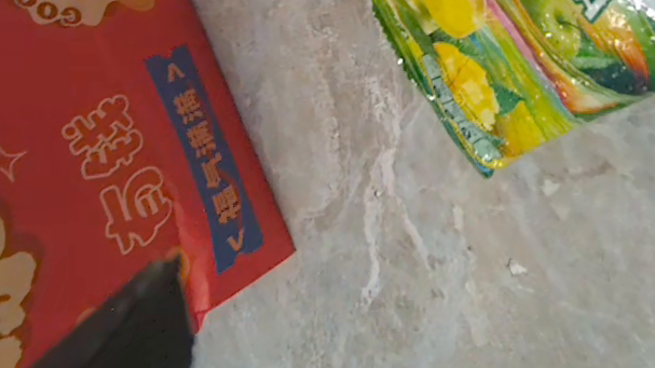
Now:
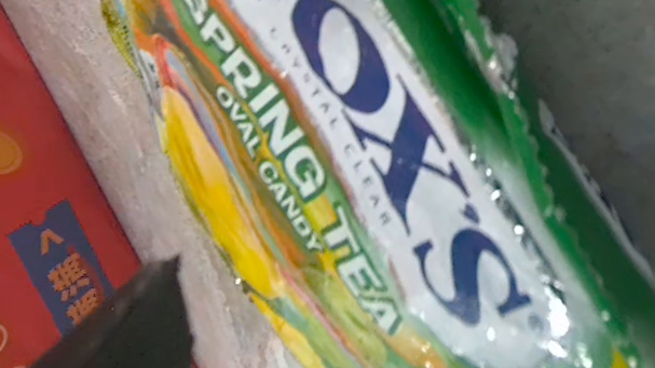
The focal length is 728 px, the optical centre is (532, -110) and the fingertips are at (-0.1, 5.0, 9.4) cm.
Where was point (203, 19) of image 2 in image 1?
out of view
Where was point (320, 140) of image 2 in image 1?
out of view
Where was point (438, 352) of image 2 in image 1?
[634, 24]
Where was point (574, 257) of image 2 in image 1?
out of view
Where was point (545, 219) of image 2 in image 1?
out of view
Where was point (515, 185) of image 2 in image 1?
out of view
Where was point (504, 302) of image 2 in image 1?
out of view
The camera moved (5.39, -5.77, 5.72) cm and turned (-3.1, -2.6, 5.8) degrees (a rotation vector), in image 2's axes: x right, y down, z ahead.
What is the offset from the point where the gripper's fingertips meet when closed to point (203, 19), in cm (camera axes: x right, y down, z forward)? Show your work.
In image 1: out of view, so can't triangulate
Depth ≈ 13.8 cm
Right of the camera = (x - centre x) · depth / focal length = (203 - 532) · 13.8 / 728 = -6.2 cm
Down from the camera = (y - centre y) · depth / focal length = (19 - (-110)) · 13.8 / 728 = 2.4 cm
Offset = (right, down, depth) - fingertips = (-6.2, 2.4, 13.8) - (-0.1, 5.0, 9.4) = (-6.1, -2.6, 4.4) cm
If I closed now, would that point be between the fingertips? no
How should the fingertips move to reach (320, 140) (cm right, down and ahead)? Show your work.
In image 1: out of view, so can't triangulate
Depth ≈ 13.1 cm
Right of the camera ≈ -3.8 cm
Down from the camera ≈ 4.2 cm
Offset = (right, down, depth) - fingertips = (-3.8, 4.2, 13.1) - (-0.1, 5.0, 9.4) = (-3.7, -0.8, 3.7) cm
If I closed now, would that point be between the fingertips? no
